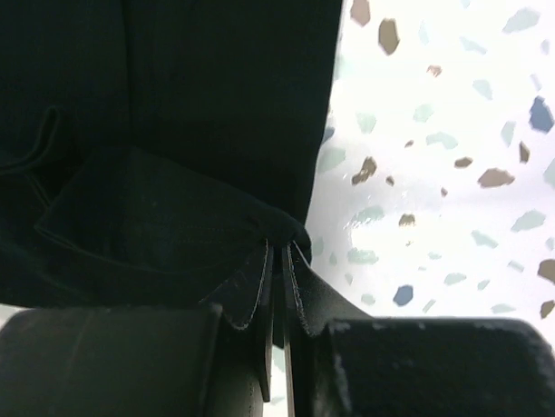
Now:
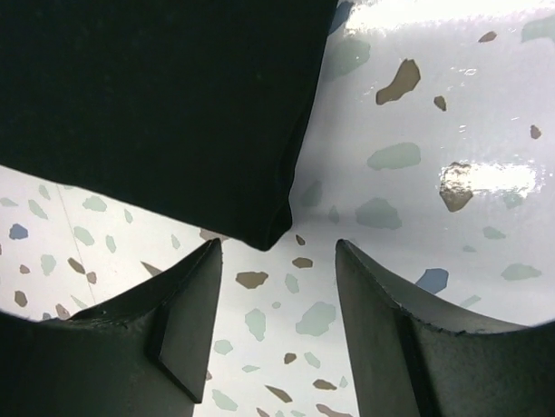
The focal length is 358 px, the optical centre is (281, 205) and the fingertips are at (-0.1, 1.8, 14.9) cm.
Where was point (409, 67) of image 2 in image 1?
[370, 161]
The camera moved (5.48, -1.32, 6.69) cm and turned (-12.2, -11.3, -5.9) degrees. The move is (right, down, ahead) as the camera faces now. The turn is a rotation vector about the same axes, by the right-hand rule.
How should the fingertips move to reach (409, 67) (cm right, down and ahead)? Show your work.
Match in image 1: (370, 161)
Lens distortion: small
Corrected for the turn = (370, 161) rotated by (12.2, 11.3, 5.9) degrees = (466, 88)
Parallax in x = 466 − 409 = 57 px
Pixels from centre = 466 − 281 = 185 px
Depth = (focal length × move right − pixels from centre × move ahead) ÷ parallax = (358 × 5.48 − 185 × 6.69) ÷ 57 = (1961.84 − 1237.65) ÷ 57 = 724.19 ÷ 57 = 12.7 cm
Right of the camera = (x − centre x) × depth ÷ focal length = (409 − 281) × 12.7 ÷ 358 = 4.5 cm
Down from the camera = (y − centre y) × depth ÷ focal length = (67 − 205) × 12.7 ÷ 358 = -4.9 cm
From the fingertips = (right, down, depth) − fingertips = (4.5, -4.9, 12.7) − (-0.1, 1.8, 14.9) = (4.6, -6.7, -2.2) cm
Between the fingers? no
